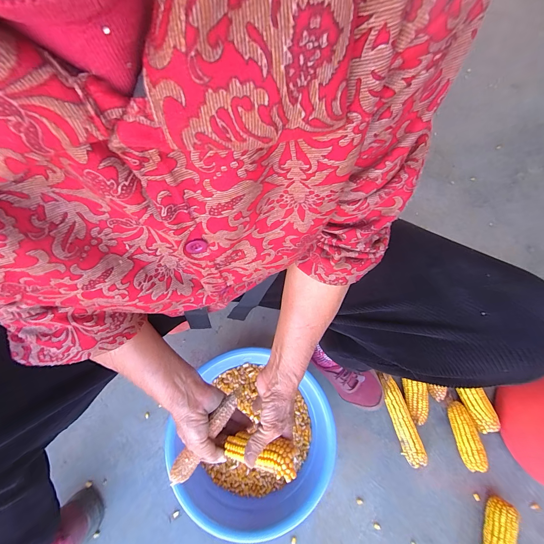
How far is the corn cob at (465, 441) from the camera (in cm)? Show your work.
Edges: (453, 400), (480, 472)
Actual span ≈ 16.6 cm
Span in pixels = sqrt((480 - 453)^2 + (472 - 400)^2) = 77 px
Focal length ≈ 280 px
Depth = focal length * actual span / span in pixels = 280 * 16.6 / 77 = 60.4 cm
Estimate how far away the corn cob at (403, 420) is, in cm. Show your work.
Edges: (383, 373), (420, 467)
Actual span ≈ 22.4 cm
Span in pixels = sqrt((420 - 383)^2 + (467 - 373)^2) = 101 px
Depth = focal length * actual span / span in pixels = 280 * 22.4 / 101 = 62.1 cm
